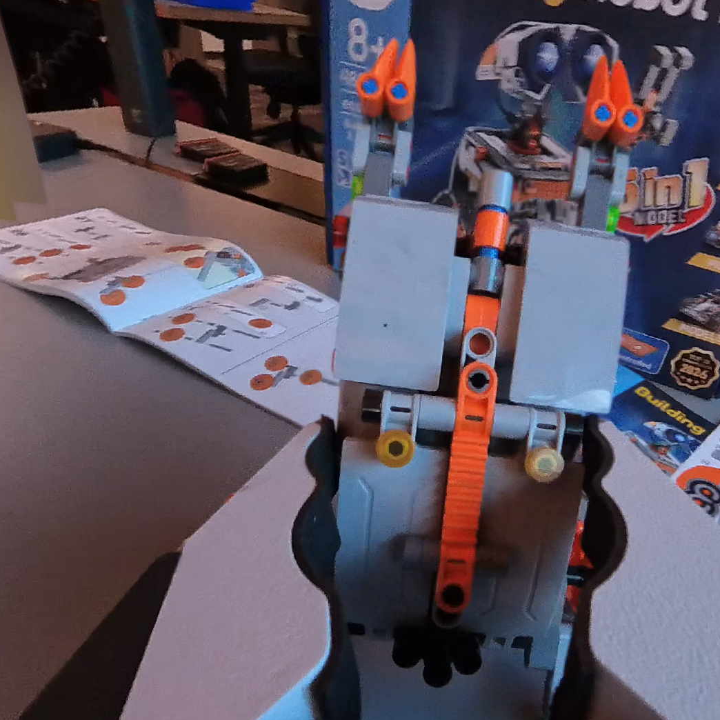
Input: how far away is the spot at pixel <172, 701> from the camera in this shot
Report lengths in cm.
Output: about 6.6 centimeters
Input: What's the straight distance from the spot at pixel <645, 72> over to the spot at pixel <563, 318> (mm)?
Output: about 259 millimeters
